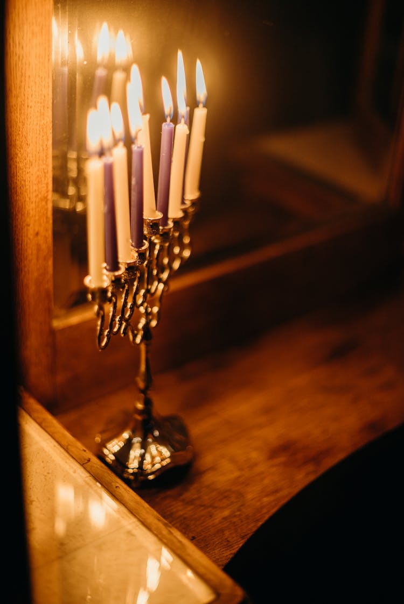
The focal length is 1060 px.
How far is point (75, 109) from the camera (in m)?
0.797
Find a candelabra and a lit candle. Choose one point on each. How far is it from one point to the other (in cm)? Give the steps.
Candelabra: pixel (138, 324), depth ≈ 81.3 cm
Lit candle: pixel (95, 201), depth ≈ 65.2 cm
Gap across the image ≈ 8.1 cm
Depth gap = 81.3 - 65.2 = 16.1 cm
Straight-line distance = sqrt(gap across the image^2 + depth gap^2) = sqrt(8.1^2 + 16.1^2) = 18.0 cm
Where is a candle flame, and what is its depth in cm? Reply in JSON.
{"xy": [133, 111], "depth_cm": 71.0}
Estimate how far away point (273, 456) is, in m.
0.857
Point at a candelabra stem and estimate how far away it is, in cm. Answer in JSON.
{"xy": [146, 434], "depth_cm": 82.2}
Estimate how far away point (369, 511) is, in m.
0.938
